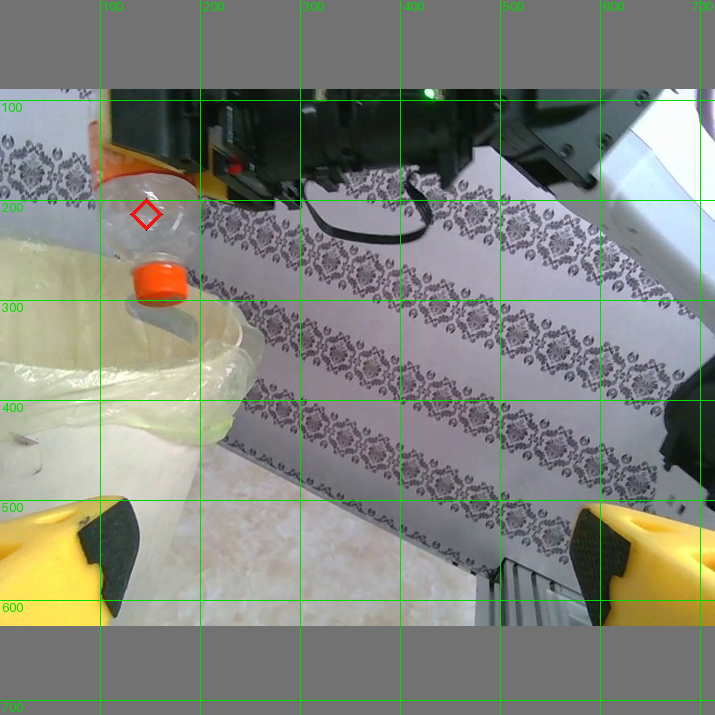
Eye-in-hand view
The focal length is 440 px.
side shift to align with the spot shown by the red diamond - 12 cm left
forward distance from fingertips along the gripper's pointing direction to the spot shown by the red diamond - 19 cm
